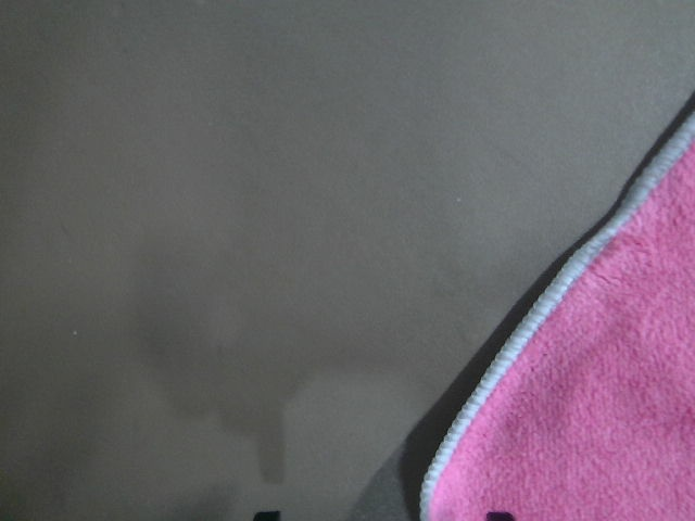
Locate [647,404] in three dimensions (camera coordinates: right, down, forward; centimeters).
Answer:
(9.2, 4.3, 15.4)

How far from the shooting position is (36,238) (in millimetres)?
182

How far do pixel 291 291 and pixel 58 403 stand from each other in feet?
0.310

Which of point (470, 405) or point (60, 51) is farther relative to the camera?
point (60, 51)

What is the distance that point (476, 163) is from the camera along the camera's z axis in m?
0.173

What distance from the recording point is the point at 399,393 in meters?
0.174

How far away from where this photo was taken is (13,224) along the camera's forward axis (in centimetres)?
18.3

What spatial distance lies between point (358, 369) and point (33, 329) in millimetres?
119

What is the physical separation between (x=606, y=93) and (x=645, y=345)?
84mm

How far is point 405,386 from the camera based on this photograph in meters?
0.174

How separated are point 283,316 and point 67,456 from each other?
9.4cm

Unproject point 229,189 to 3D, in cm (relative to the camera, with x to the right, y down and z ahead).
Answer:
(-4.2, -2.6, 17.8)

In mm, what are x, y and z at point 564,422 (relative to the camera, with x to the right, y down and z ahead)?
(67, 50, 157)

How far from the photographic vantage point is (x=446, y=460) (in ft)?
0.522

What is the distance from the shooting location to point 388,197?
6.88 inches

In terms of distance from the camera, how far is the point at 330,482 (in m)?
0.176

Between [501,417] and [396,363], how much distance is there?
0.123 ft

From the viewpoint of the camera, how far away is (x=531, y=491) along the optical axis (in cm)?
15.7

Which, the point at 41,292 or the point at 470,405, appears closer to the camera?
the point at 470,405

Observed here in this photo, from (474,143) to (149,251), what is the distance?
0.393 ft
